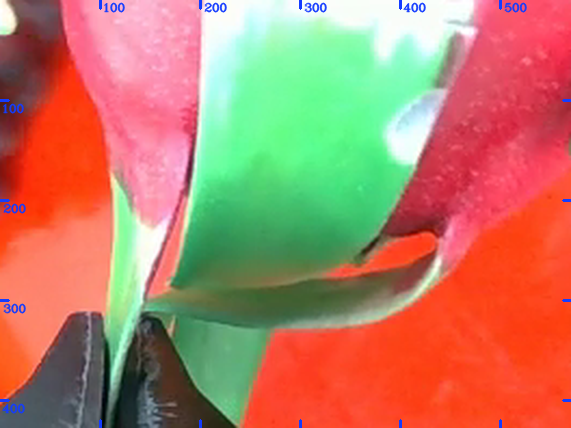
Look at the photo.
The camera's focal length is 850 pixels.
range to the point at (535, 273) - 21.3 cm.
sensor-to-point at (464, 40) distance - 8.6 cm.
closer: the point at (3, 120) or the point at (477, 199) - The point at (477, 199).
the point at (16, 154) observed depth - 26.5 cm.
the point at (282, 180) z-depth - 9.6 cm.
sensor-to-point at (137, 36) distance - 9.1 cm.
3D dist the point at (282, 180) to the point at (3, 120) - 16.2 cm.
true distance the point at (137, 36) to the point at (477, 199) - 4.2 cm.
